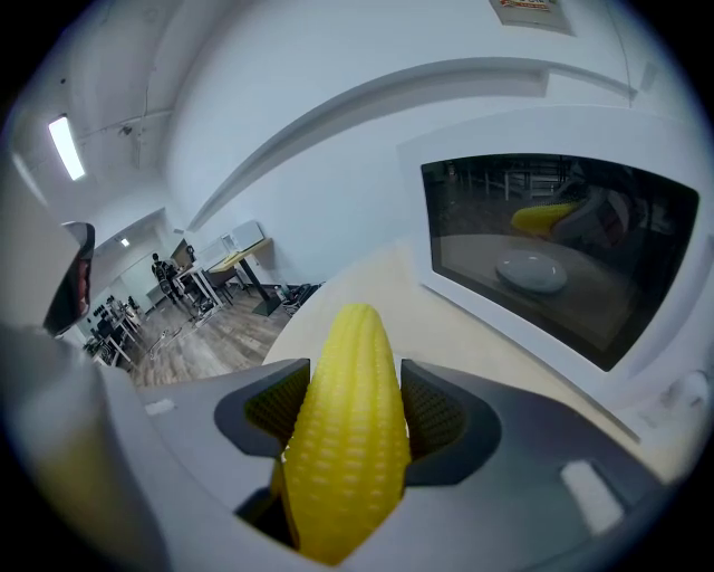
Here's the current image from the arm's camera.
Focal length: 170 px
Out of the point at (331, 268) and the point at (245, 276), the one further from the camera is the point at (245, 276).
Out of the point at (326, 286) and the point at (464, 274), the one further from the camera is the point at (326, 286).
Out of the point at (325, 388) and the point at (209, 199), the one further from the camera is the point at (209, 199).
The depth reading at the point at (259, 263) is 205 centimetres.
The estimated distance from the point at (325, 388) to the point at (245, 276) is 296 centimetres.
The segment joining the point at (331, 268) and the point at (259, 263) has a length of 118 centimetres.
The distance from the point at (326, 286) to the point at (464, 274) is 33 centimetres.
